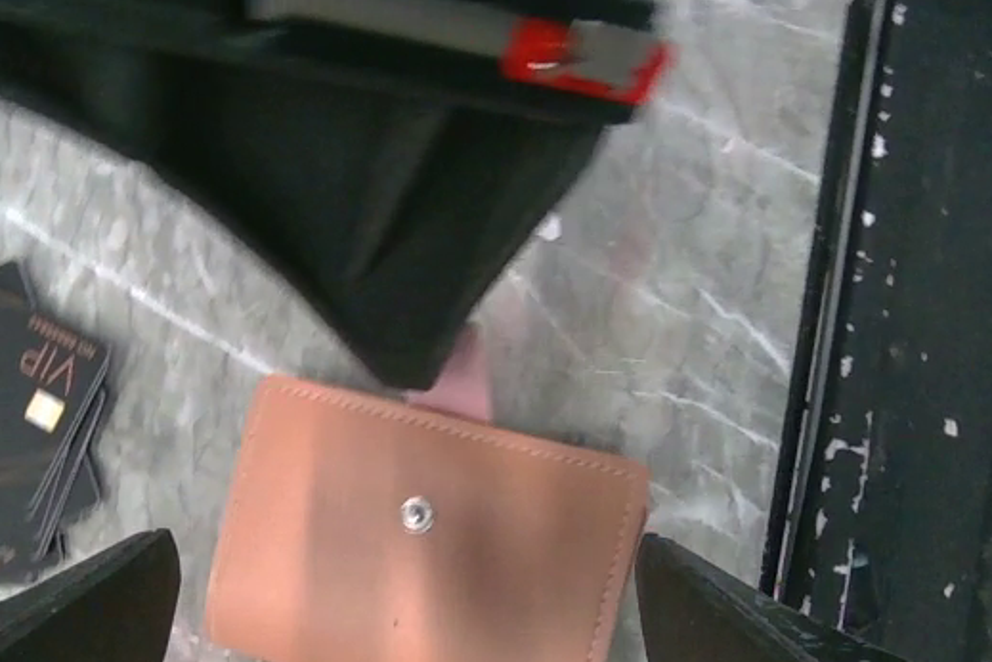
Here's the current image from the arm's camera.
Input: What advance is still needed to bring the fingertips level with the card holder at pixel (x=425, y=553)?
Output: It's 3.2 cm.
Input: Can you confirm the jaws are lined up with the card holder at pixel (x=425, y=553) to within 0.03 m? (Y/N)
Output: N
